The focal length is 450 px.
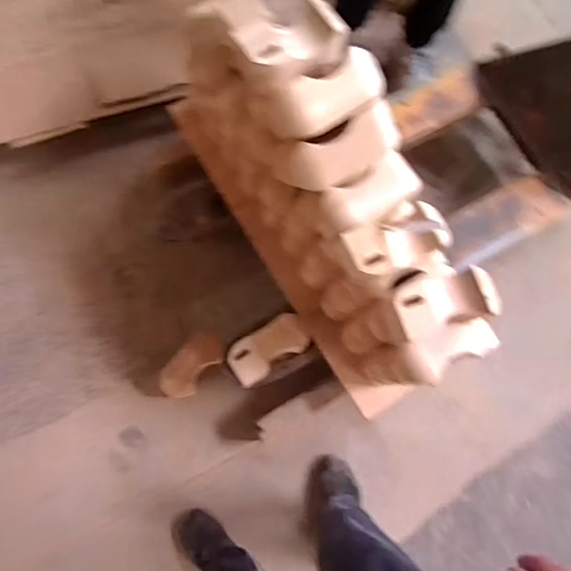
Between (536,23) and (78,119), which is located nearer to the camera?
(78,119)

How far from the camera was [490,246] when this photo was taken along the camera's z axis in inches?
48.81

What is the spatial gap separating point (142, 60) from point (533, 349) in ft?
4.403

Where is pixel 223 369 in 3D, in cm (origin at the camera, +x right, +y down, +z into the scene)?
(-15.9, 21.4, 115.4)

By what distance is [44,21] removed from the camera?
1122 mm

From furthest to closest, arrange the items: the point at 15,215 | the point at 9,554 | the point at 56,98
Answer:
the point at 15,215 → the point at 56,98 → the point at 9,554

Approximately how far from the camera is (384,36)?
1430mm

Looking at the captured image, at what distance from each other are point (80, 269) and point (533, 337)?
1.282 m

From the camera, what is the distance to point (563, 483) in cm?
121.0

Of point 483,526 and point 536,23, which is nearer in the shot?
point 483,526

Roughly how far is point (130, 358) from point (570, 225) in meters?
1.272

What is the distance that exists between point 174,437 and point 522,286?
1023mm

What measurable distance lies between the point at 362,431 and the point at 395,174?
27.17 inches

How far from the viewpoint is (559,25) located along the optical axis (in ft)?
5.678

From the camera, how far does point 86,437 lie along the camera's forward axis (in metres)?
1.158

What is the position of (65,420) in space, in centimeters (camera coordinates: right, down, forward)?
(-57.6, 35.2, 118.0)

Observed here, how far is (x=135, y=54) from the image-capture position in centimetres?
121.6

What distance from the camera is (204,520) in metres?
1.112

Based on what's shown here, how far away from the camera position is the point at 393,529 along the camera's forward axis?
3.719ft

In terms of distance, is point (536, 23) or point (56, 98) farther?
point (536, 23)

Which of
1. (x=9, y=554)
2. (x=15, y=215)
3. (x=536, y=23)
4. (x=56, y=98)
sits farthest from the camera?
(x=536, y=23)

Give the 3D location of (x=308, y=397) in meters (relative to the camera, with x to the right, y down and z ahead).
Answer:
(0.058, 0.284, 1.151)

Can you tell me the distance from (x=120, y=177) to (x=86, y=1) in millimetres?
451
